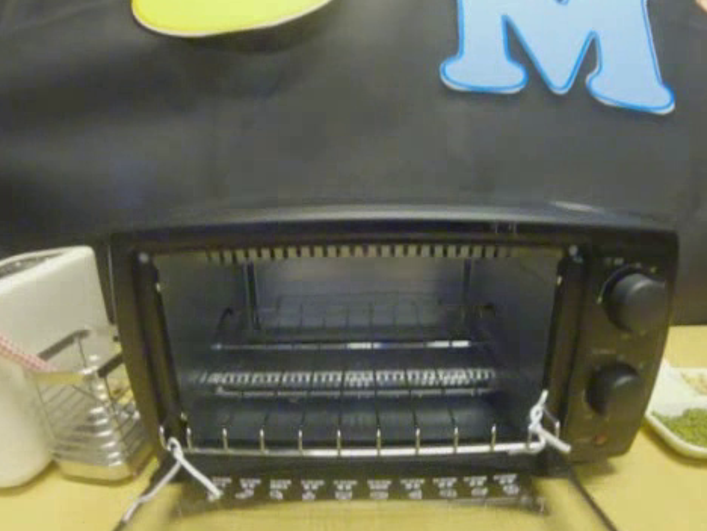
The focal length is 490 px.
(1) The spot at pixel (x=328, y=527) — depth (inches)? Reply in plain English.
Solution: The z-distance from the camera to the spot at pixel (x=328, y=527) is 10.2 inches.
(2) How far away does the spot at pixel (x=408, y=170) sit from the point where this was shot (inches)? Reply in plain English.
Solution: From the look of it, the spot at pixel (x=408, y=170) is 24.0 inches from the camera.
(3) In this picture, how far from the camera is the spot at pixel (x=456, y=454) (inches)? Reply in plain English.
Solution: The camera sees the spot at pixel (x=456, y=454) at a depth of 11.5 inches.
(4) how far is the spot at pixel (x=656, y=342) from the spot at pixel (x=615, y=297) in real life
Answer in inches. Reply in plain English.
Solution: The segment joining the spot at pixel (x=615, y=297) and the spot at pixel (x=656, y=342) has a length of 2.0 inches.
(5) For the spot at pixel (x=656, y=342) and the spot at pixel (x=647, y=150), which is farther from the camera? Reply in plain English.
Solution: Depth comparison of the spot at pixel (x=656, y=342) and the spot at pixel (x=647, y=150): the farther is the spot at pixel (x=647, y=150).
